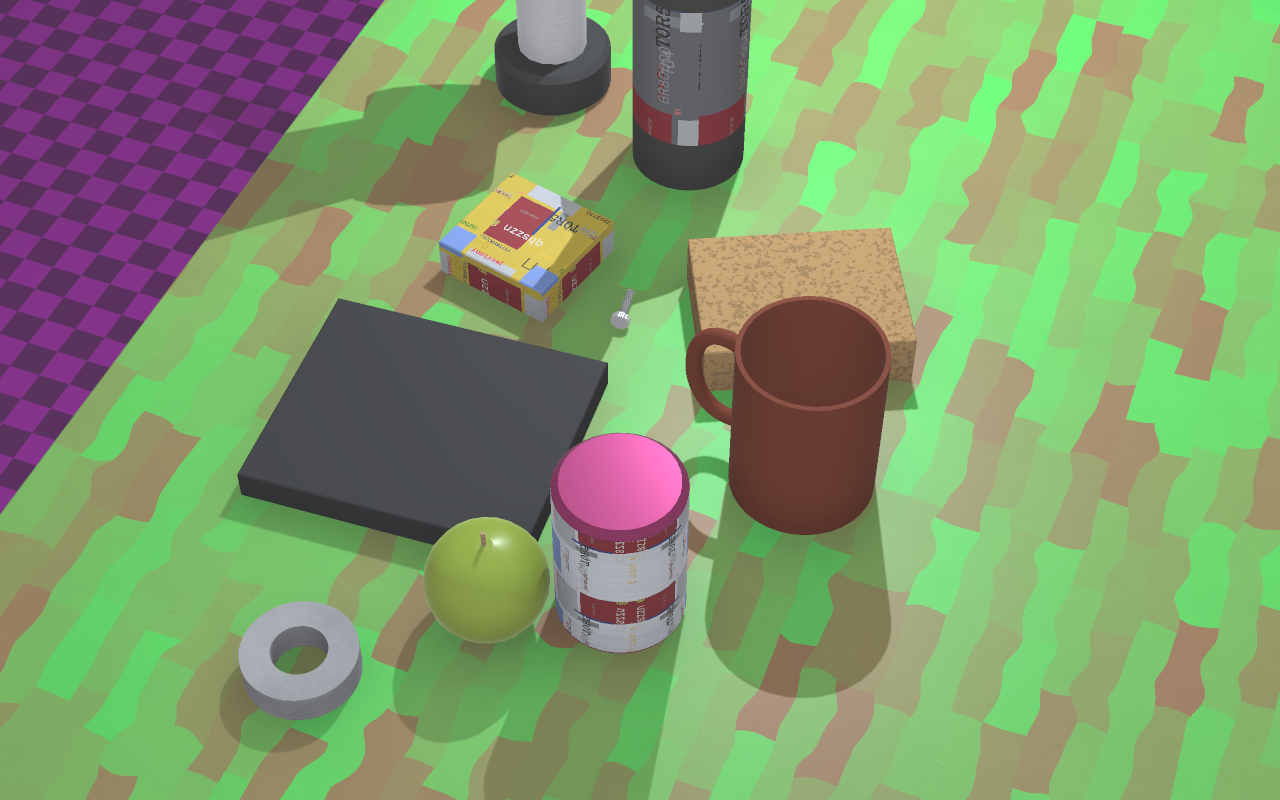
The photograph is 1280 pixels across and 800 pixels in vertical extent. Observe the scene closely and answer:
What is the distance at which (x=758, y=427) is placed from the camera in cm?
119.0

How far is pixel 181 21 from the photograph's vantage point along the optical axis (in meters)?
2.68

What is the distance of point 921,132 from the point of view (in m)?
1.48

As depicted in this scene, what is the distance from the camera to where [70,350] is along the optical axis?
2.31 meters

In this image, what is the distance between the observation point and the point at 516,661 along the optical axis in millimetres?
1184

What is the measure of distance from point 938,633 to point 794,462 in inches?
4.95

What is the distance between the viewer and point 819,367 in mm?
1258

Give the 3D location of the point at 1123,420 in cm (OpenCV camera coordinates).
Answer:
(29.5, 1.3, 130.3)

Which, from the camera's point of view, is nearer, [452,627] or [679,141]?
[452,627]

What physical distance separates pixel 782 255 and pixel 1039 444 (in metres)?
0.20

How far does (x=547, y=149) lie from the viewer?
146.3cm

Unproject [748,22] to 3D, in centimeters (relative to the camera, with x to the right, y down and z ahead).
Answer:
(6.9, -24.1, 136.2)

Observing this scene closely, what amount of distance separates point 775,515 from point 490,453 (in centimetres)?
17.2

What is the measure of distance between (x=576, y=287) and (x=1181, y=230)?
0.40 meters

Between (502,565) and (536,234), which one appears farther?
(536,234)

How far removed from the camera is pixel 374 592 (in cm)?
121.5

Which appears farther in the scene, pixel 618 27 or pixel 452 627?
pixel 618 27
